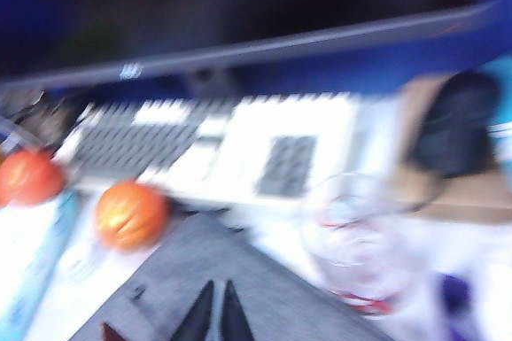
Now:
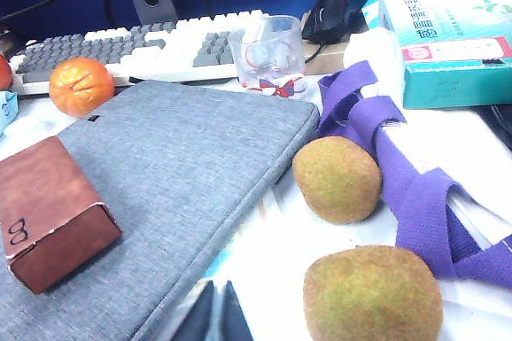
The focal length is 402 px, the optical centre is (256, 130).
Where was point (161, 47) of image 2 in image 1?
[220, 148]
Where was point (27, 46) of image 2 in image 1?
[82, 119]
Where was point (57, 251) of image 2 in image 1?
out of view
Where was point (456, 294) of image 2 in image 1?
out of view
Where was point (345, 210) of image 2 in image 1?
out of view
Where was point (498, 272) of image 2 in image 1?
out of view
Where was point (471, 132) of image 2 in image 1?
out of view
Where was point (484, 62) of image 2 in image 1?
out of view
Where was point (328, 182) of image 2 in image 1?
out of view
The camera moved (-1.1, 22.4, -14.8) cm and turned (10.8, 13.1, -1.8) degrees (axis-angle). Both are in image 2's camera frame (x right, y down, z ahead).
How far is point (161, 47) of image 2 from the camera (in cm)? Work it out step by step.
Match in image 1: (220, 148)
Lens distortion: small
Without the rotation = (220, 148) rotated by (-10.8, -13.1, 1.8) degrees = (119, 226)
Disparity in y = 226 - 47 = 179 px
Pixels from centre = 226 - 130 = 96 px
Depth = (focal length * move down - pixels from centre * move ahead) / disparity = (402 * 22.4 - 96 * (-14.8)) / 179 = (9004.8 - (-1420.8)) / 179 = 10425.6 / 179 = 58.2 cm
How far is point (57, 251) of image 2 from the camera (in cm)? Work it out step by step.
Match in image 1: out of view, so can't triangulate
Depth by eye ~ 25.3 cm
